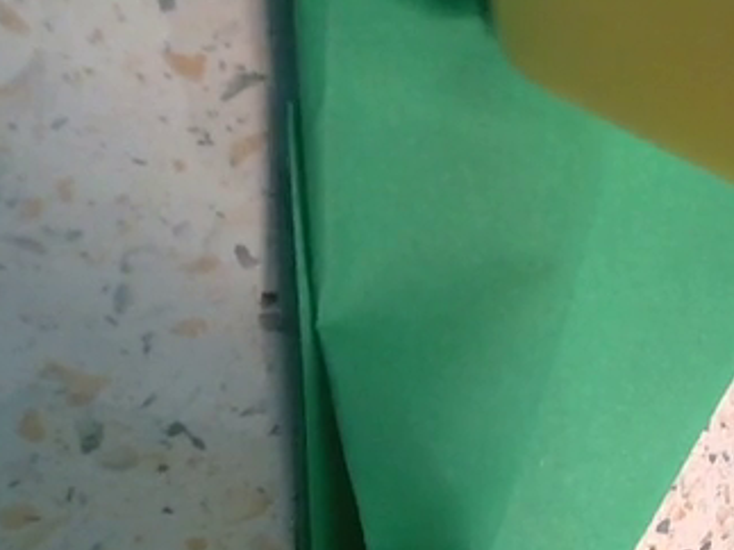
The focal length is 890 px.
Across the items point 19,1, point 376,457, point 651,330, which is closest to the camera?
point 19,1

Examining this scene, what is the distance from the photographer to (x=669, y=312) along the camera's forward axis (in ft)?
0.344

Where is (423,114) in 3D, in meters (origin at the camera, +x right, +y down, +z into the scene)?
(0.005, -0.014, 0.078)

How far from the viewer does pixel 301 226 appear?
7.4 cm

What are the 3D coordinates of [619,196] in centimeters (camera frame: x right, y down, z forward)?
(2.8, -0.9, 9.6)

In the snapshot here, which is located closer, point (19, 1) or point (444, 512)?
point (19, 1)

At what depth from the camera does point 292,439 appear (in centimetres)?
7.8

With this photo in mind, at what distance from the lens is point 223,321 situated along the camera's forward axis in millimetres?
72

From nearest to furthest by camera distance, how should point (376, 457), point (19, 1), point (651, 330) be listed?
point (19, 1) → point (376, 457) → point (651, 330)

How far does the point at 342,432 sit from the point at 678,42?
0.141 feet

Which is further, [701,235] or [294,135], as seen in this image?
[701,235]

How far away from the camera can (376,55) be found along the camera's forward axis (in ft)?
0.245

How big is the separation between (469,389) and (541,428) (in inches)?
0.54

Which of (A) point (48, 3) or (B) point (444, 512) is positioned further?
(B) point (444, 512)

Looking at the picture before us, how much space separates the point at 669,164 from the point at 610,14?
0.142ft

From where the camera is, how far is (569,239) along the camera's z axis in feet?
0.301

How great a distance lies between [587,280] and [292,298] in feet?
0.118

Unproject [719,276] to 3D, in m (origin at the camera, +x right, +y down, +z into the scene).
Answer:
(0.045, 0.000, 0.109)

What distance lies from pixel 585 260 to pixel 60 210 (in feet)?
0.177

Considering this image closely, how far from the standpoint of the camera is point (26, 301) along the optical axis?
6.3 centimetres

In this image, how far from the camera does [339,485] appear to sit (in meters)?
0.080

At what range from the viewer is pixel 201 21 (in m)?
0.068

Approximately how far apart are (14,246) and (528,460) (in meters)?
0.057
